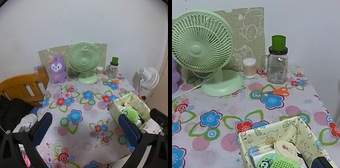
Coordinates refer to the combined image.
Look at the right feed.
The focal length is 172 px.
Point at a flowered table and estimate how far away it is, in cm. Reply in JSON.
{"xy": [197, 141], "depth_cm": 49.6}
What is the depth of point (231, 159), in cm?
44.1
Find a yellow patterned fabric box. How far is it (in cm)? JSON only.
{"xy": [299, 133], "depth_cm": 38.7}
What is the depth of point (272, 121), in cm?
53.2
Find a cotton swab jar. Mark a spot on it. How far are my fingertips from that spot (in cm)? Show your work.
Where the fingertips would meet: at (241, 156), depth: about 12.9 cm
Cotton swab jar: at (249, 67), depth: about 69.4 cm
Forward = object depth - fingertip depth = 69.4 - 12.9 = 56.5 cm
Right of the fingertips: about 4.0 cm
Down from the fingertips: about -20.6 cm
Straight-line distance = sqrt(forward^2 + right^2 + down^2) = sqrt(56.5^2 + 4.0^2 + (-20.6)^2) = 60.3 cm
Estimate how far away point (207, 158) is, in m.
0.450
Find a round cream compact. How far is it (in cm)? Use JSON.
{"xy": [287, 149], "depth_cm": 39.4}
